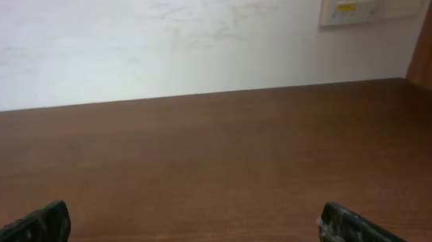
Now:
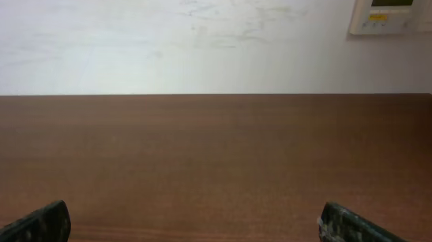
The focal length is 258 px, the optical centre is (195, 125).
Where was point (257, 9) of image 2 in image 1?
[228, 7]
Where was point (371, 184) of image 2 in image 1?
[349, 170]
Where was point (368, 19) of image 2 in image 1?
[336, 10]
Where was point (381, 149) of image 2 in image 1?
[357, 135]
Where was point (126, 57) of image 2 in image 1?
[103, 64]
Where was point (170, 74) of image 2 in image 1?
[149, 78]
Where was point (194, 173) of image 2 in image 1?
[177, 174]
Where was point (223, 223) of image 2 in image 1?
[207, 222]
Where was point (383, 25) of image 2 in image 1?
[351, 15]
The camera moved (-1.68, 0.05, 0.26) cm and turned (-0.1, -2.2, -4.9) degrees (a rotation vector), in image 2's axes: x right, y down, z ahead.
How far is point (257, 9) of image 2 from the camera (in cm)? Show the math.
Same point in image 1: (228, 7)
Lens distortion: small
Corrected for the turn = (228, 7) rotated by (0.1, 2.2, 4.9) degrees = (248, 9)
Disparity in x = 248 - 257 = -9 px, too small to triangulate
Depth by eye ≈ 53.3 cm
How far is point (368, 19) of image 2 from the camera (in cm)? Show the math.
Same point in image 1: (336, 10)
Lens distortion: small
Corrected for the turn = (336, 10) rotated by (0.1, 2.2, 4.9) degrees = (359, 20)
Disparity in x = 359 - 368 = -9 px, too small to triangulate
Depth by eye ≈ 52.9 cm
